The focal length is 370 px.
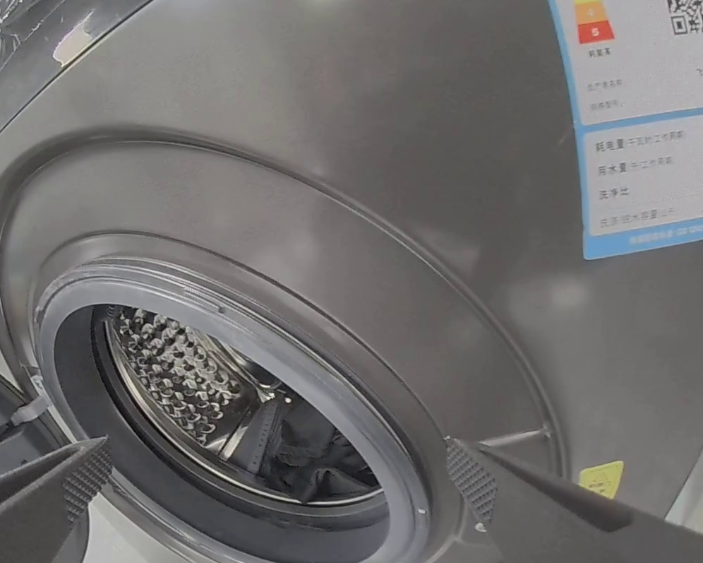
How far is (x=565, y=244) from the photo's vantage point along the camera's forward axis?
0.10 meters

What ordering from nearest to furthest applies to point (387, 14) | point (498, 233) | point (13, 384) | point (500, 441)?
point (387, 14), point (498, 233), point (500, 441), point (13, 384)

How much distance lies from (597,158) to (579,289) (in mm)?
40

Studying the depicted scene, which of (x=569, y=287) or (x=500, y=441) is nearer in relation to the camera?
(x=569, y=287)

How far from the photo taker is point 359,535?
0.28 metres

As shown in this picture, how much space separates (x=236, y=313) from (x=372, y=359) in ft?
0.20

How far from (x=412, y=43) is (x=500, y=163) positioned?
0.04 m

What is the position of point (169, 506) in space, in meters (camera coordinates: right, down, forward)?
(-0.176, 0.238, 0.314)

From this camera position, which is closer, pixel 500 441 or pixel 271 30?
pixel 271 30

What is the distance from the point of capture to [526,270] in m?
0.11

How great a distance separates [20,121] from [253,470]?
0.44 m

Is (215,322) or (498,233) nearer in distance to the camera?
(498,233)

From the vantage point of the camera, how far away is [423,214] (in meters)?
0.11

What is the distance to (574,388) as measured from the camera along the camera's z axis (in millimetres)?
126

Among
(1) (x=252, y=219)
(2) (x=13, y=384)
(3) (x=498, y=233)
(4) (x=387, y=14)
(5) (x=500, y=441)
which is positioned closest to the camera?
(4) (x=387, y=14)

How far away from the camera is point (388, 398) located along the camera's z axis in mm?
159

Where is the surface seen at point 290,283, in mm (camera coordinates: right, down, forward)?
(-23, 1, 141)

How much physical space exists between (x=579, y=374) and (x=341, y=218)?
0.329ft

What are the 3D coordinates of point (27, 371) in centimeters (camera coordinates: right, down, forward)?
(-31.3, 9.7, 26.9)

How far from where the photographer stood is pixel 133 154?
0.12 metres

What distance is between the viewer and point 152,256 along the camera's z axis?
6.07 inches

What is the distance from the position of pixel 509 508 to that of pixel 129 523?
48.8 centimetres

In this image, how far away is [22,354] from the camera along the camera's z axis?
0.845ft
